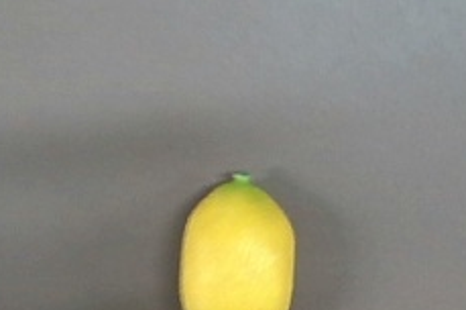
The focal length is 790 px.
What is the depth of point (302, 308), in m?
0.46
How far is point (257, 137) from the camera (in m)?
0.44
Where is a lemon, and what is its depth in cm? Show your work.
Location: (237, 243)
Endpoints: (182, 262), (294, 262)
Apparent size = 294 − 182 = 112 px
Physical size ≈ 5.8 cm
Distance from the camera = focal length × physical size / apparent size = 790 × 5.8 / 112 = 40.9 cm
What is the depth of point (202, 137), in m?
0.44
